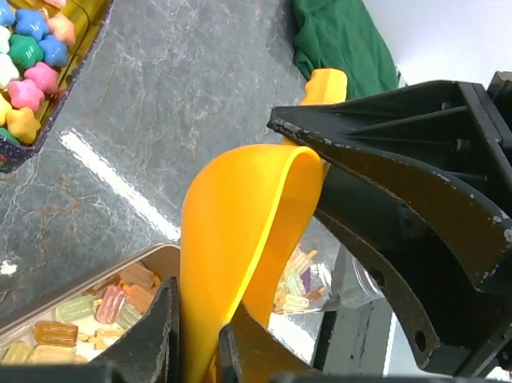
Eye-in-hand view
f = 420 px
**Which side would I find the yellow-orange plastic scoop at [251, 200] on relative to my fingers, left or right? Return JSON.**
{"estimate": "right"}

**Compute the depth of the yellow-orange plastic scoop at [251, 200] in camera coordinates. (in centimetres) Return JSON.**
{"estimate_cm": 12}

